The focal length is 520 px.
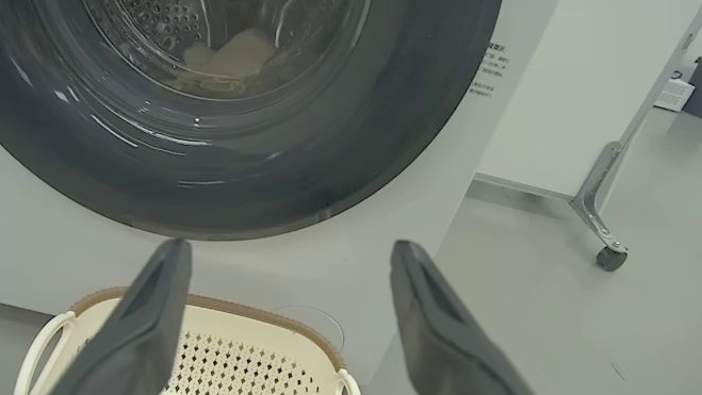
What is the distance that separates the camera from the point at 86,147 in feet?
1.464

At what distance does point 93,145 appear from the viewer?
44.7 centimetres

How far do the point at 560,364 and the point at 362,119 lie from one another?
619mm

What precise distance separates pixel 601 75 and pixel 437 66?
2.803ft

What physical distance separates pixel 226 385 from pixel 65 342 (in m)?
0.193

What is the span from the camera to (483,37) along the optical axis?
15.81 inches

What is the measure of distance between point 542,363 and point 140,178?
0.681m

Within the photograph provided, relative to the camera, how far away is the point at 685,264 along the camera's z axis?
1.313 m

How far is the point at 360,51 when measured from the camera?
43.0cm

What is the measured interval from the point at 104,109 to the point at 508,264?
2.744ft

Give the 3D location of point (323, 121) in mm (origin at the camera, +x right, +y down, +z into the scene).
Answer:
(-24, -66, 455)

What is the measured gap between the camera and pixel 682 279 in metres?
1.239

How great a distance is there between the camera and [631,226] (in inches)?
55.70

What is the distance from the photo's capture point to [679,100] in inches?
115.76

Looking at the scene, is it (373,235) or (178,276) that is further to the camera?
(373,235)

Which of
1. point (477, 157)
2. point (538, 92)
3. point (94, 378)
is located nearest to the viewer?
point (94, 378)

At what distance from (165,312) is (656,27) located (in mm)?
1239

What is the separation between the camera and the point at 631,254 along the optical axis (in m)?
1.273

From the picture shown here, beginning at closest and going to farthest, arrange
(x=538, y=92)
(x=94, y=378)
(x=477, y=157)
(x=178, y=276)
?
(x=94, y=378), (x=178, y=276), (x=477, y=157), (x=538, y=92)

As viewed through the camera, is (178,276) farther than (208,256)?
No

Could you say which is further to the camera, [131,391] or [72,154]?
[72,154]

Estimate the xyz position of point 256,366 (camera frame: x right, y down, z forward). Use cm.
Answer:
(-10.4, 18.9, 57.4)

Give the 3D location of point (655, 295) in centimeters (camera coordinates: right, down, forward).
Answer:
(62.4, 20.2, 114.3)
